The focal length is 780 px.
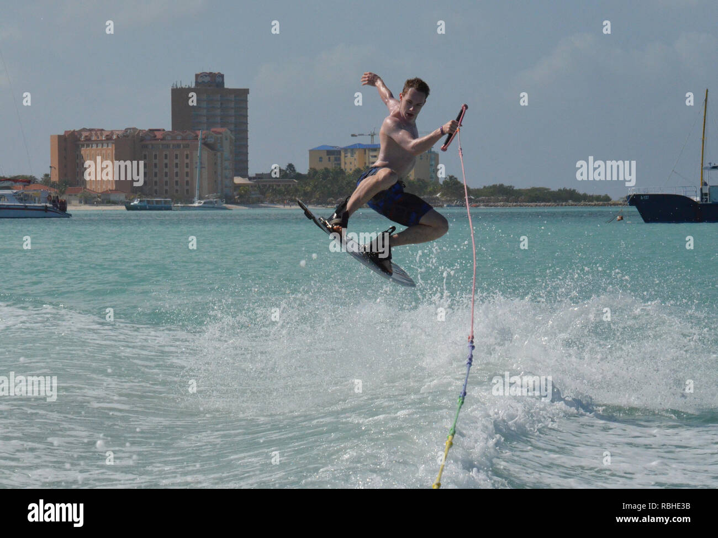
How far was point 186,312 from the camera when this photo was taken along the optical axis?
52.3 feet

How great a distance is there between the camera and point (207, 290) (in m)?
20.2

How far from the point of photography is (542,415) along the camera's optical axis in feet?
24.3

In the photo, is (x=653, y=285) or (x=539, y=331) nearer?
(x=539, y=331)

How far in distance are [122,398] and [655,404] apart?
18.9ft

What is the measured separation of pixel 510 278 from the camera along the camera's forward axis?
23.7m

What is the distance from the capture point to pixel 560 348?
1015 centimetres

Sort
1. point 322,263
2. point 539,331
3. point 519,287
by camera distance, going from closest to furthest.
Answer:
point 539,331, point 519,287, point 322,263

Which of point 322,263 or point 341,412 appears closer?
point 341,412

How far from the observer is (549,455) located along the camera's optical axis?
6.40m

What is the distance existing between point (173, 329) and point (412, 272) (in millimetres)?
13613

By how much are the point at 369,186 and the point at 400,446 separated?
2.52 metres

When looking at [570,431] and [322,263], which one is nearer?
[570,431]

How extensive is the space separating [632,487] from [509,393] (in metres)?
2.28

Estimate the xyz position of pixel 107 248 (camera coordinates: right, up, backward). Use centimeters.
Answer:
(-1291, 104, -4034)

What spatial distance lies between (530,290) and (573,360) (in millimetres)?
10679

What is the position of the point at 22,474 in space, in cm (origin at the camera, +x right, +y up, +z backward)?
(-255, -155, -594)

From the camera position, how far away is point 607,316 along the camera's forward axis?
1355 centimetres

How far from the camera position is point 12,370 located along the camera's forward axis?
32.0 ft

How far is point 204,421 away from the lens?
7.77 metres

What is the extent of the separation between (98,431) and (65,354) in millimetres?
3889

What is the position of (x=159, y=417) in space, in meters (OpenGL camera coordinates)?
(-2.00, -1.50, -7.89)

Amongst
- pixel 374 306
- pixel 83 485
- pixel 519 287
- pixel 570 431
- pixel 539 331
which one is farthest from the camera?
pixel 519 287
